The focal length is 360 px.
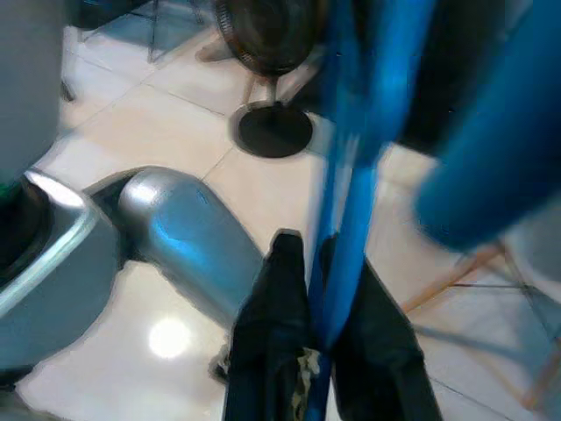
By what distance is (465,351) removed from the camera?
34.37 inches

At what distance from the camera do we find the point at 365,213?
62mm

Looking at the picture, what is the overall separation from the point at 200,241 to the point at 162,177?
62 mm

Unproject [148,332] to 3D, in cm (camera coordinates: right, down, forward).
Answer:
(-32.4, 31.5, 87.0)

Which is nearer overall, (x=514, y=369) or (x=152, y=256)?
(x=152, y=256)

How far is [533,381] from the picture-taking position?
84.8 cm

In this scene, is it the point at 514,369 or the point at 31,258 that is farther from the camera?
the point at 514,369

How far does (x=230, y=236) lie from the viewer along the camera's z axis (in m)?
0.321

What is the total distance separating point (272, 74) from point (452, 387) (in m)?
0.930

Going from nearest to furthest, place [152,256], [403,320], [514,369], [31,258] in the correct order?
1. [403,320]
2. [31,258]
3. [152,256]
4. [514,369]

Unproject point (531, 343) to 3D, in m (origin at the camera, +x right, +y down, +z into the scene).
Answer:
(0.630, 0.349, 0.888)

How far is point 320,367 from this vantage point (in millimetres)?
64

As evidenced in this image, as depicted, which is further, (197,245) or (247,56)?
(247,56)

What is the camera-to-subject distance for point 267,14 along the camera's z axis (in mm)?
923

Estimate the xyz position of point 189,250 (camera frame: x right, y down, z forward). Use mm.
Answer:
(-75, 38, 295)

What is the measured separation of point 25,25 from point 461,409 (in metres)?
1.005

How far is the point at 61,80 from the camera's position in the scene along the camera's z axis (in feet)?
0.603

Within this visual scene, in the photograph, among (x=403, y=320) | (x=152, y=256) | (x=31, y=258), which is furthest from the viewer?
(x=152, y=256)

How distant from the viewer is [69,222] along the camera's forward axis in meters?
0.228

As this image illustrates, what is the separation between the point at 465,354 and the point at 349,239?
3.239 ft

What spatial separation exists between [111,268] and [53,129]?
0.113 m

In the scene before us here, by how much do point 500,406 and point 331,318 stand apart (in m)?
1.009

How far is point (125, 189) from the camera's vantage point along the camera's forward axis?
291 mm
